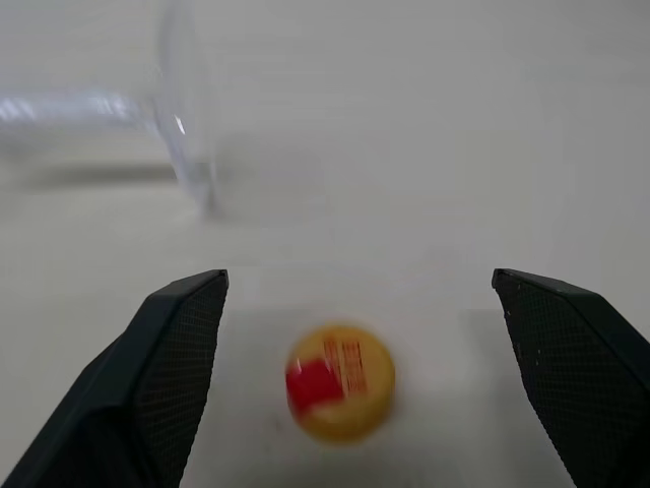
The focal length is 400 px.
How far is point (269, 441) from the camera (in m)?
0.097
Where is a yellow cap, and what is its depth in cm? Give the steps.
Pixel: (338, 381)
Opposite edges: (340, 321), (340, 441)
Size in pixels = 441 - 321 = 120 px
Actual size ~ 3.1 cm
Depth = focal length * actual size / size in pixels = 400 * 3.1 / 120 = 10.3 cm
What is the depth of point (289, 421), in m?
0.103
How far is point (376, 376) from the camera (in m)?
0.106
